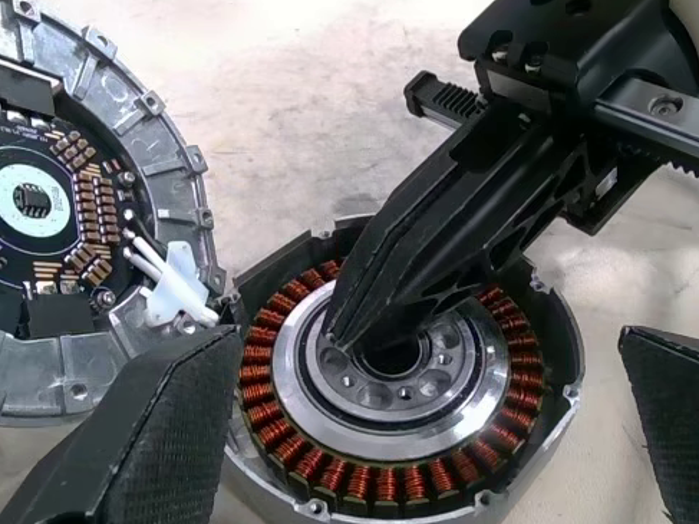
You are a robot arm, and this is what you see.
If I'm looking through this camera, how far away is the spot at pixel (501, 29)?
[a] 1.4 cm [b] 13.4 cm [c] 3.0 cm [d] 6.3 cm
[b]
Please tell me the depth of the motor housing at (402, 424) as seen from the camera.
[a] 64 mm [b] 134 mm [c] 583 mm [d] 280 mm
[b]
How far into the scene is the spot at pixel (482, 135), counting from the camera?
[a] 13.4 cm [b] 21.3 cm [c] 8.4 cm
[a]
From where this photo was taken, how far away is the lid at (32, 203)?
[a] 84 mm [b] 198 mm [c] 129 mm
[c]
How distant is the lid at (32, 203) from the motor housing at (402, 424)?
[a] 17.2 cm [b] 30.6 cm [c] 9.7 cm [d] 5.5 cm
[c]
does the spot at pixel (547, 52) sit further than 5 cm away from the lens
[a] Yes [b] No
[a]
